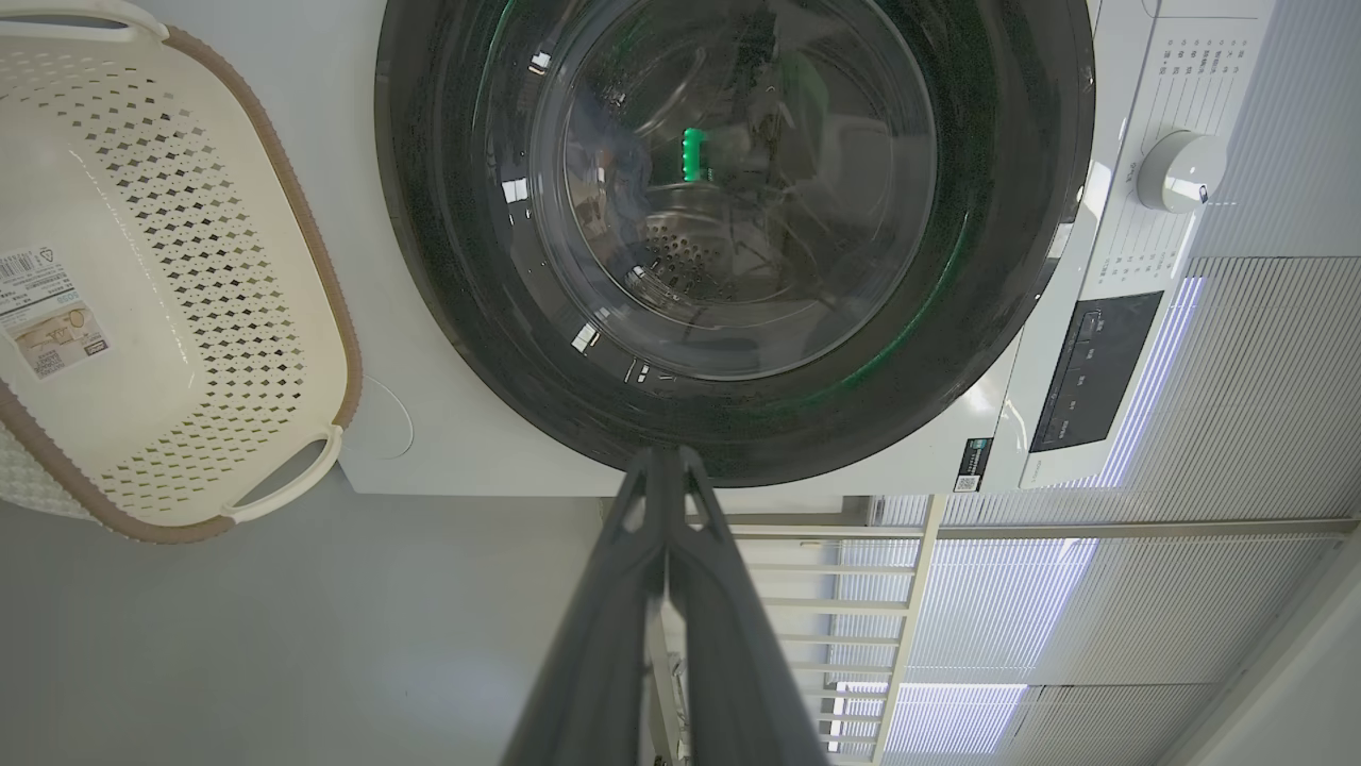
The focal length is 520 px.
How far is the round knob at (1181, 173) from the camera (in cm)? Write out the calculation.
Actual size ≈ 5.0 cm
Edge pixels: (1173, 212), (1190, 131)
Size in the image = √((1190 − 1173)² + (212 − 131)²) = 83 px
Depth = focal length × actual size ÷ size in the image = 520 × 5.0 ÷ 83 = 31.3 cm
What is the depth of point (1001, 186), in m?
0.319
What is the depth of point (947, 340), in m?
0.366
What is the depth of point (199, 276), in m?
0.397
